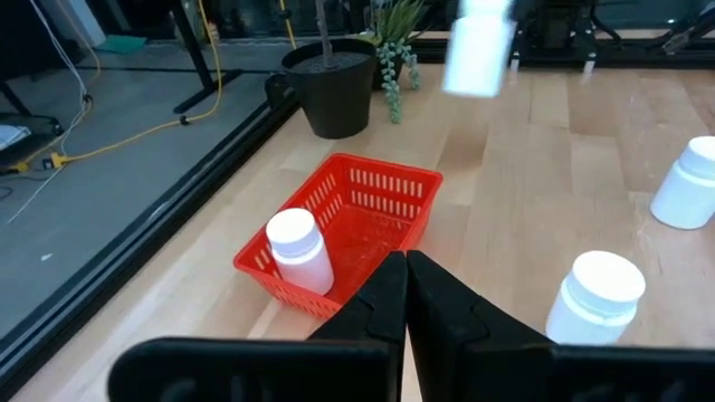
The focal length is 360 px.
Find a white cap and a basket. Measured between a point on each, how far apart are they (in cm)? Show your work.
White cap: pixel (294, 235), depth ≈ 25.5 cm
Basket: pixel (365, 195), depth ≈ 36.0 cm
Difference in the image plane ≈ 6.0 cm
Depth difference = 36.0 − 25.5 = 10.5 cm
Distance = √(difference in the image plane² + depth difference²) = √(6.0² + 10.5²) = 12.1 cm
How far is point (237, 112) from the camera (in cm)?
248.7
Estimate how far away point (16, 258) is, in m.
1.630
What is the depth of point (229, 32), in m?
3.519
